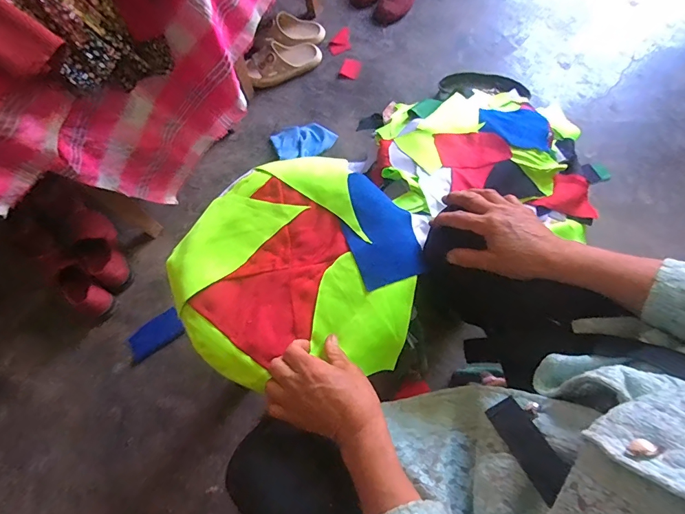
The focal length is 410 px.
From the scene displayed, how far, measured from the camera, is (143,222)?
96.5 centimetres

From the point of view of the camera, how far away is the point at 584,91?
43.36 inches

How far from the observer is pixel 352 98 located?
1.115m

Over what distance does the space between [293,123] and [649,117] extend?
0.909 m

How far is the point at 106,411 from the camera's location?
0.852 metres

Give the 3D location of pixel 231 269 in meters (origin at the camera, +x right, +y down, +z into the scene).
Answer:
(-0.137, 0.015, 0.509)

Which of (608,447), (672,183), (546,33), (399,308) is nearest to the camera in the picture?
(608,447)

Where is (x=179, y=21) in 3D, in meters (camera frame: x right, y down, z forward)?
(-0.282, -0.407, 0.714)

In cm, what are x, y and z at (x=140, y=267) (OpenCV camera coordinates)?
(-46.4, 2.5, 95.1)

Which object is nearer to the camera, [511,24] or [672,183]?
[672,183]

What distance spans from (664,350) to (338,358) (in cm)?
30.9

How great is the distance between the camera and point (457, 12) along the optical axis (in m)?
1.254

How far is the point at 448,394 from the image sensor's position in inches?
18.67

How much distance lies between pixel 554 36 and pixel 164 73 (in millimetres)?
1061

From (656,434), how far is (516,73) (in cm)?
108.9

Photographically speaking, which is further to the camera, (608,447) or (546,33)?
(546,33)

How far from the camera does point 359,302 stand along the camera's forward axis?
48.8 cm

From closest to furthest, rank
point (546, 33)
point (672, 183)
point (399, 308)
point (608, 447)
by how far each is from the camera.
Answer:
point (608, 447) → point (399, 308) → point (672, 183) → point (546, 33)

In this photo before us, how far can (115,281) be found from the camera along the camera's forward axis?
3.019 ft

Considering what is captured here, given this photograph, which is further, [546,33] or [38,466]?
[546,33]

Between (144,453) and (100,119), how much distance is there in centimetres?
64.4

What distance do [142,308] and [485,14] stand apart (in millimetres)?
1251

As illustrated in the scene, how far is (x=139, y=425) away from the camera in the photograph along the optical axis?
33.24 inches
